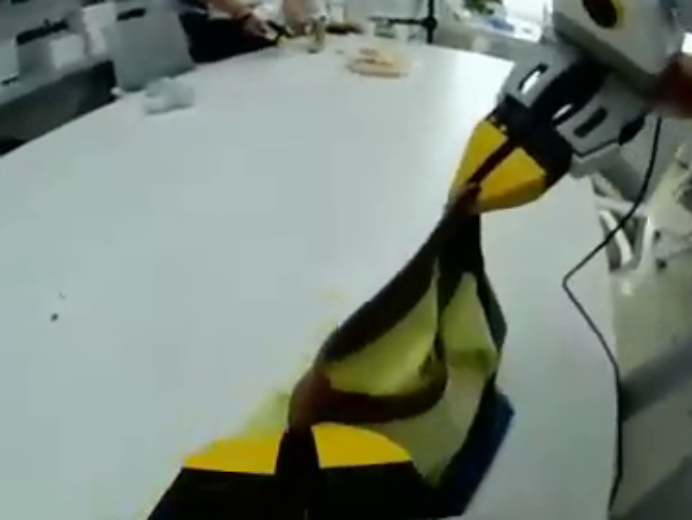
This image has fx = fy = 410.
The spot at (223, 2) has a depth from the camera of 49 in.
The estimated depth of the worktop at (101, 279) from the camera is 17 in.
When the spot at (16, 80) and the spot at (565, 482) are compared by distance to the camera, the closer is the spot at (565, 482).
As for the spot at (219, 140) and the spot at (163, 358), the farther away is the spot at (219, 140).
